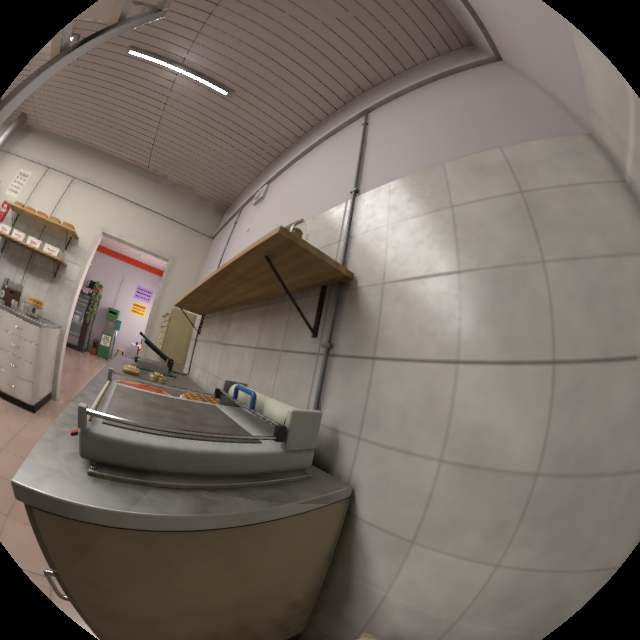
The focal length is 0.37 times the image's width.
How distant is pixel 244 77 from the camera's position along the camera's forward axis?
109.1 cm

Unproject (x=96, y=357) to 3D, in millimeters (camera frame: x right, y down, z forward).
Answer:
(-6276, 1053, 4397)

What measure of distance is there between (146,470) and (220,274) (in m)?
0.723

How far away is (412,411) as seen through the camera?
43.7 cm

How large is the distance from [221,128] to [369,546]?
9.705 feet

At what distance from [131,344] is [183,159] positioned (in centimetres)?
601.3

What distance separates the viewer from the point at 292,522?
336 mm

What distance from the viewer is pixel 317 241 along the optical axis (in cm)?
89.2

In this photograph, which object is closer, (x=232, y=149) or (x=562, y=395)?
(x=562, y=395)

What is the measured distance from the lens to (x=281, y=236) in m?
0.522

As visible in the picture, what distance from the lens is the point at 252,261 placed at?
682 mm

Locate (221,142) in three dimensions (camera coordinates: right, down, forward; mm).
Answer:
(-1036, -1866, 1817)

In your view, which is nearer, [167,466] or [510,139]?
[167,466]

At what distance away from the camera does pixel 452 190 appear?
50.3cm

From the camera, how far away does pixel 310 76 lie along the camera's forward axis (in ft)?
3.589

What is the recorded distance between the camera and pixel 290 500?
35.2 centimetres

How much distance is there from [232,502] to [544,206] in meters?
0.860

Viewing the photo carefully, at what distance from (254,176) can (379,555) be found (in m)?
3.128

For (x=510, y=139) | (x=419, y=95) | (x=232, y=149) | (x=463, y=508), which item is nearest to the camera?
(x=463, y=508)

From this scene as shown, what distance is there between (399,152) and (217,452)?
1079 millimetres

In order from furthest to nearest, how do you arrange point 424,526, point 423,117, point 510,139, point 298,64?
point 298,64, point 423,117, point 510,139, point 424,526

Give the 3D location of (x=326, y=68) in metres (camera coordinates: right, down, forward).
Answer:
(0.048, -1.854, 1.009)

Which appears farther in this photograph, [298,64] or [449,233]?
[298,64]
